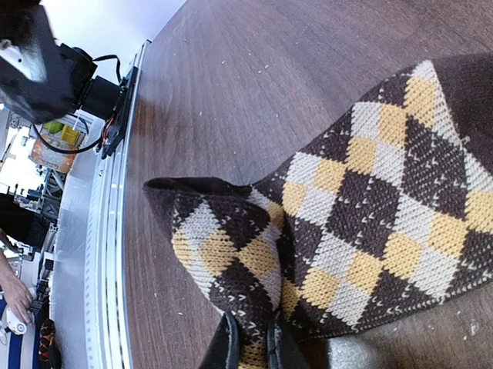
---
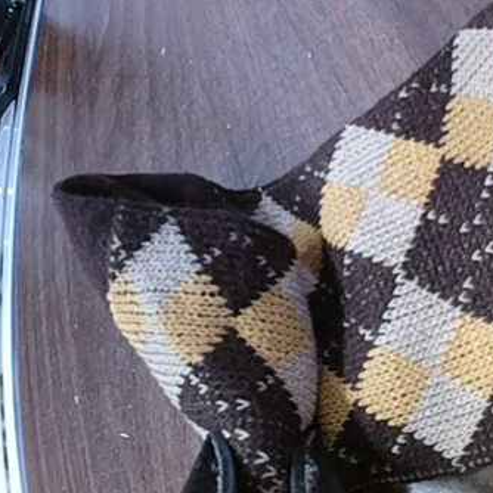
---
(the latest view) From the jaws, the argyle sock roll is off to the right as seen in the photo.
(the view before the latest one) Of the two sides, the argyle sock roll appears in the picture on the right.
